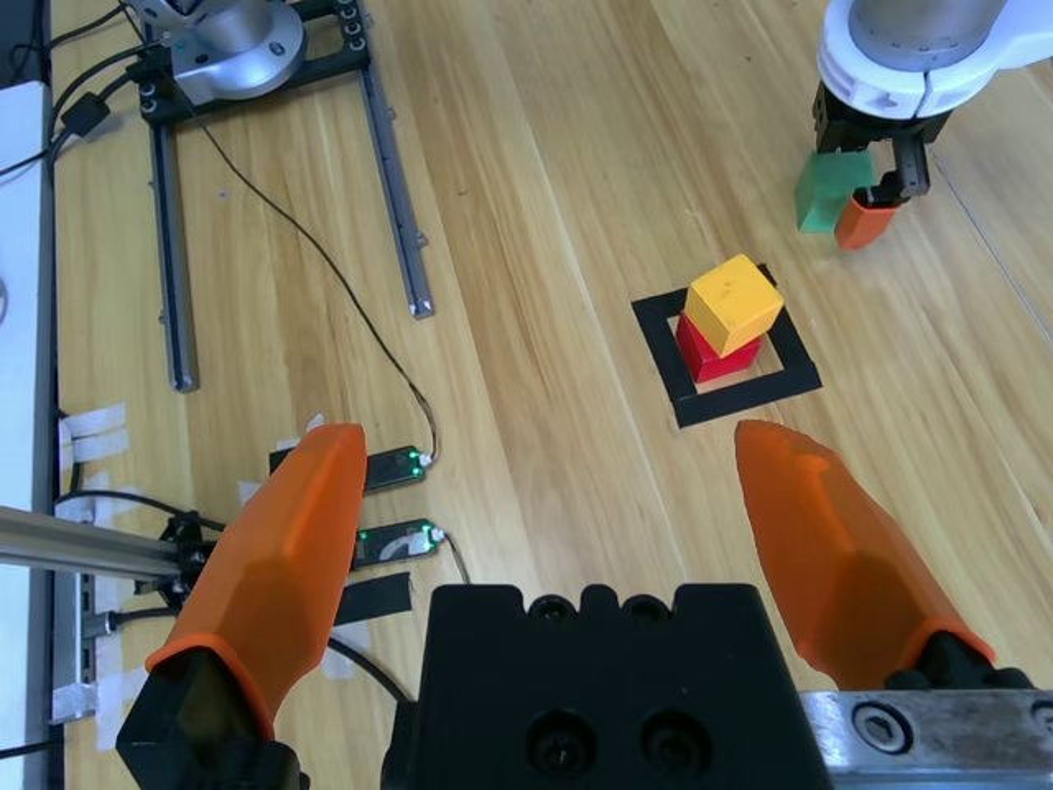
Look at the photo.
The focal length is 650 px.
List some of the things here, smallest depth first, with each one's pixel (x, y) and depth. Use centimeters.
- yellow cube: [732, 303], 37.8 cm
- red cube: [703, 362], 41.6 cm
- green block: [826, 183], 44.0 cm

